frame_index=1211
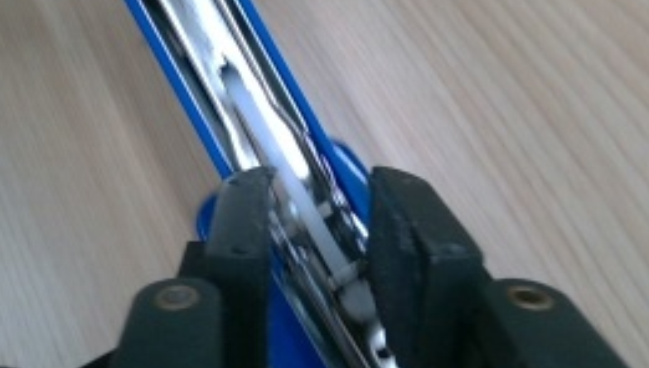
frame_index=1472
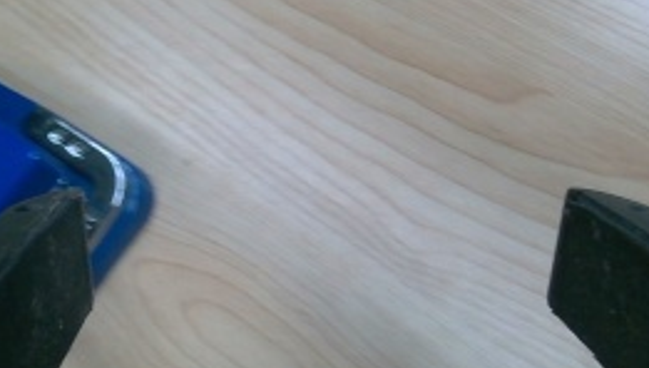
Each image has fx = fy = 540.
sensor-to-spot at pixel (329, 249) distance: 0.173 meters
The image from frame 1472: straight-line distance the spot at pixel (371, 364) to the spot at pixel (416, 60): 0.106 meters
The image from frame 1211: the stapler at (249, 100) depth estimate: 0.104 meters
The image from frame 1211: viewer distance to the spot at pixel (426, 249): 0.075 meters
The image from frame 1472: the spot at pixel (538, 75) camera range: 0.196 meters
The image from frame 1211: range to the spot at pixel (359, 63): 0.171 meters
